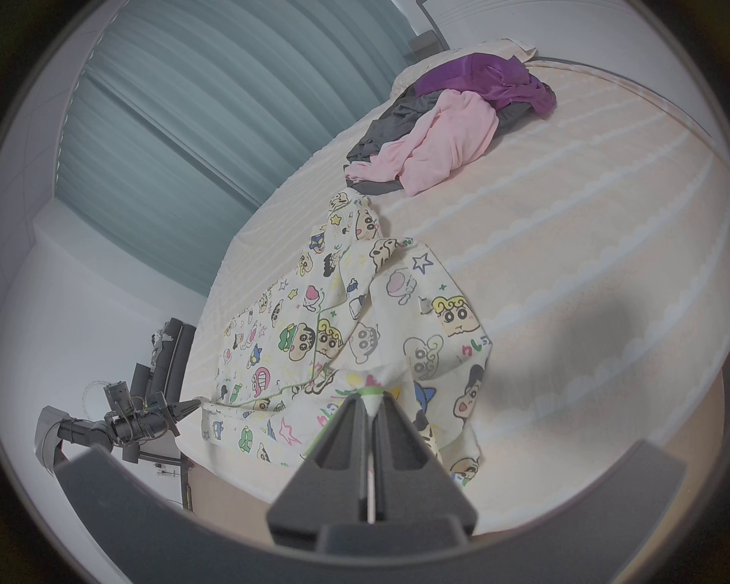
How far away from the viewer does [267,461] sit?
0.643 ft

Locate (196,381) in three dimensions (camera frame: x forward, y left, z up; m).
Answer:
(0.553, 0.624, -0.329)

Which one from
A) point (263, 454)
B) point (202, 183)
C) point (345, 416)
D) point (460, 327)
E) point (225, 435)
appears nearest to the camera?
point (345, 416)

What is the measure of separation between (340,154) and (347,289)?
68.1 cm

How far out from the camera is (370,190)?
14.21 inches

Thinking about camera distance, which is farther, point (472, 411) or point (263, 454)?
point (263, 454)

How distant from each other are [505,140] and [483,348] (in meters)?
0.332

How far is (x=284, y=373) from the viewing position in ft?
0.882

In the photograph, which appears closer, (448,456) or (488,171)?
(448,456)

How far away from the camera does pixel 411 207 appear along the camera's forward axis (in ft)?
0.923

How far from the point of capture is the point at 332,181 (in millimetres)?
551

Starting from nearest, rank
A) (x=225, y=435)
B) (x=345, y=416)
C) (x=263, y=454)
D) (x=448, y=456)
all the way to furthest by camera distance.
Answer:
(x=345, y=416) < (x=448, y=456) < (x=263, y=454) < (x=225, y=435)

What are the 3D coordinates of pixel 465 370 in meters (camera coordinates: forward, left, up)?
(0.133, -0.075, -0.059)

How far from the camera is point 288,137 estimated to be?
1116mm

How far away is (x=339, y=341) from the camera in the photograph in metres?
0.237

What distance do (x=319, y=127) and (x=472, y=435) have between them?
164.2cm

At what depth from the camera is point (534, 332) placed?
127mm

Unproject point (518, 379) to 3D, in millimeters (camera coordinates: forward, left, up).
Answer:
(121, -118, -67)

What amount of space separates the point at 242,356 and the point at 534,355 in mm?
481

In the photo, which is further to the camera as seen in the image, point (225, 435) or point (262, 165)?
point (262, 165)

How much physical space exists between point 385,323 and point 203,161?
184.6 cm

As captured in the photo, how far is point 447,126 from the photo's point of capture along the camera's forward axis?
22.2 cm

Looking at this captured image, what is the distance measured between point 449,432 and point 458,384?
3.7 centimetres
